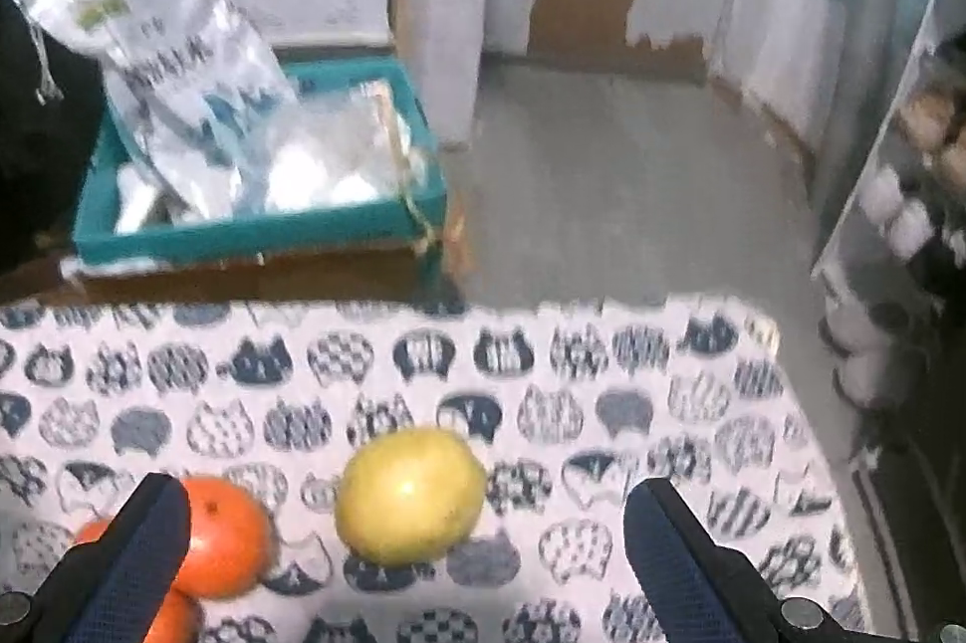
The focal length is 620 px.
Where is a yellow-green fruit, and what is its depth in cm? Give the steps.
Location: (409, 503)
Edges: (337, 497), (484, 497)
Size in the image = 484 - 337 = 147 px
True size: about 7.3 cm
Distance from the camera = focal length * true size / size in the image = 620 * 7.3 / 147 = 30.8 cm
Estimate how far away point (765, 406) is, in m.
0.353
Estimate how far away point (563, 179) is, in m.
1.207
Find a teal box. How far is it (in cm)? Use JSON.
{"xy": [381, 219], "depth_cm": 54.3}
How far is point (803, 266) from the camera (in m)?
1.064
